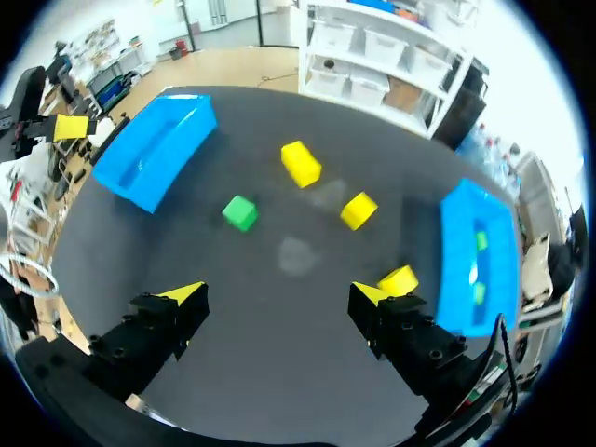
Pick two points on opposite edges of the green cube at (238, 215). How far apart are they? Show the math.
Real size ≈ 3.7 cm
Edge pixels: (232, 224), (251, 201)
Apparent size = √((251 − 232)² + (224 − 201)²) = 30 px
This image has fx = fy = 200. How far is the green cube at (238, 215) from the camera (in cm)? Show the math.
Distance from the camera = focal length × real size ÷ apparent size = 200 × 3.7 ÷ 30 = 24.7 cm
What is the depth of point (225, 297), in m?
0.219
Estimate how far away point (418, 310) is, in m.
0.063
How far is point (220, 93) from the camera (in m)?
0.410
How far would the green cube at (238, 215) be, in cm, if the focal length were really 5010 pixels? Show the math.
Distance from the camera = focal length × real size ÷ apparent size = 5010 × 3.7 ÷ 30 = 617.9 cm
